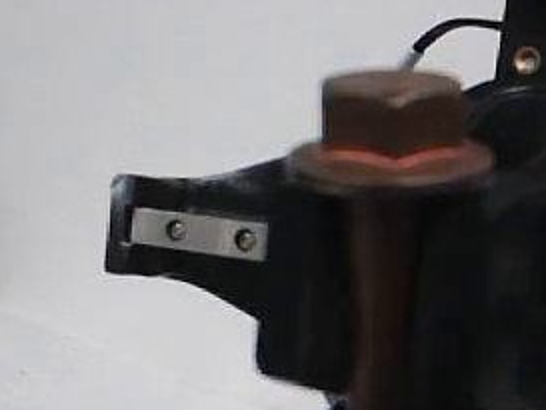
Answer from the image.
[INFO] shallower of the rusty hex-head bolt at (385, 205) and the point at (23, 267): rusty hex-head bolt at (385, 205)
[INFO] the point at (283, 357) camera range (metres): 0.104
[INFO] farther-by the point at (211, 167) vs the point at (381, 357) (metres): 0.657
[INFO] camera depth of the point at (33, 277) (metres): 0.848
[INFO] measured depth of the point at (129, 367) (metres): 0.850
